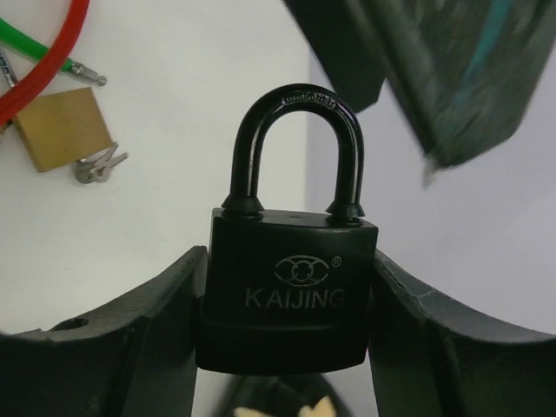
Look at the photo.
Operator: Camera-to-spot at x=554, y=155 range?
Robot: 584 millimetres
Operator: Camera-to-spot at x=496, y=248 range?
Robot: 604 millimetres
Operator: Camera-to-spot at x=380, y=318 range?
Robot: 93 millimetres
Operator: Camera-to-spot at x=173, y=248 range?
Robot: 406 millimetres
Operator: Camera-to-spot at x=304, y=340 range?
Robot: 108 millimetres
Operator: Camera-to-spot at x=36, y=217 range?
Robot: 279 millimetres
